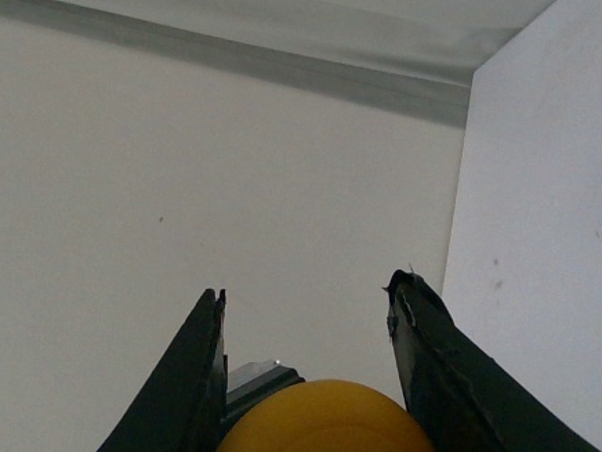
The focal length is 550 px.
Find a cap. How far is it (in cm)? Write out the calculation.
Pixel: (329, 444)
Endpoints: (225, 439), (425, 439)
Size in pixels = 425 − 225 = 200 px
Physical size ≈ 2.8 cm
Depth = focal length × physical size / size in pixels = 550 × 2.8 / 200 = 7.7 cm
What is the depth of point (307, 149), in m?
0.81
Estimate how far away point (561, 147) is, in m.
0.56
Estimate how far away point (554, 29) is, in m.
0.61
